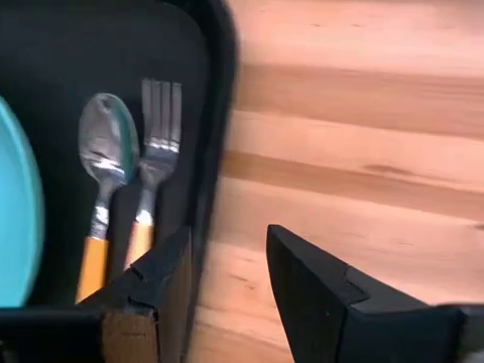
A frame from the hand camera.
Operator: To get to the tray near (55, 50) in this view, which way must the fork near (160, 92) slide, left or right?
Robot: left
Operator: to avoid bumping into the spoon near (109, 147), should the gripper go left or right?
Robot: right
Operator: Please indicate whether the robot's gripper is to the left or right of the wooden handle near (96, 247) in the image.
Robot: right
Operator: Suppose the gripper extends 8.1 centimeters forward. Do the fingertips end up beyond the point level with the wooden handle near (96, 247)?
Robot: no
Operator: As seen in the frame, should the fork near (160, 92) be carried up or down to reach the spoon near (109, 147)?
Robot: down
